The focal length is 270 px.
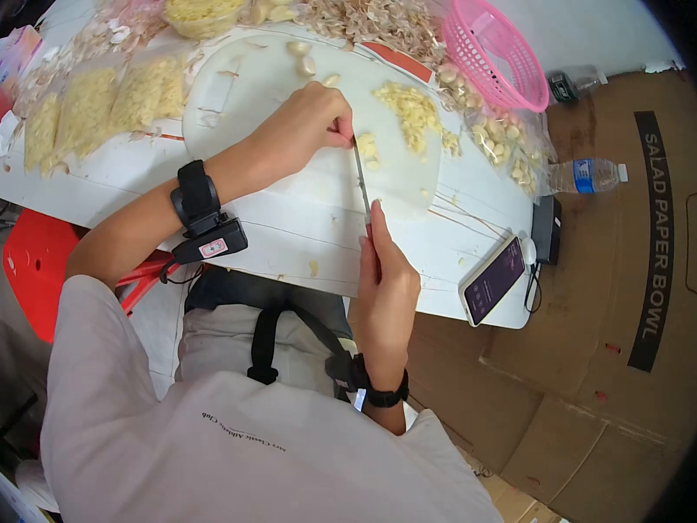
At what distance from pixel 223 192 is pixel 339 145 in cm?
13.2

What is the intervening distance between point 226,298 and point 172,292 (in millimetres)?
652

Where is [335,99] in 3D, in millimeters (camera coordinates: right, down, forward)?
(-8, -134, 192)

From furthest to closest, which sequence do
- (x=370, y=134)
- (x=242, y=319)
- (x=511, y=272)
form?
1. (x=511, y=272)
2. (x=242, y=319)
3. (x=370, y=134)

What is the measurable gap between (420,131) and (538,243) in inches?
12.54

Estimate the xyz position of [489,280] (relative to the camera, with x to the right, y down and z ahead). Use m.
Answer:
(0.225, 0.030, 0.381)

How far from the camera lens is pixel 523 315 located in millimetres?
456

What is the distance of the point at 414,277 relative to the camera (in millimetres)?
236

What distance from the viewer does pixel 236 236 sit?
22.7 centimetres

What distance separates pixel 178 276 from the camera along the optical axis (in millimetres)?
827

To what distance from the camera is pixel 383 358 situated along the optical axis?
0.798ft

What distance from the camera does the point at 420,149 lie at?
31.7 centimetres

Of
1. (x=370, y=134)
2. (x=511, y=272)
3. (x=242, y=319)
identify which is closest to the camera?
(x=370, y=134)

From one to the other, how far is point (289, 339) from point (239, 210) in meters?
0.205

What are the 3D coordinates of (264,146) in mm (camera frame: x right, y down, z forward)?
(-63, -90, 186)

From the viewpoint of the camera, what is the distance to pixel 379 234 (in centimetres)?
24.6

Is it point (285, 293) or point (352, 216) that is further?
point (285, 293)

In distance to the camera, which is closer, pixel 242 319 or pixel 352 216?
pixel 352 216

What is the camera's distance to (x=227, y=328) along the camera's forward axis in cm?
34.8

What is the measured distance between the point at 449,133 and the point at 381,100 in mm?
116

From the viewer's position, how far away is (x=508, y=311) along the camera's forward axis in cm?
46.0

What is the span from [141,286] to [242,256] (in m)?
0.629
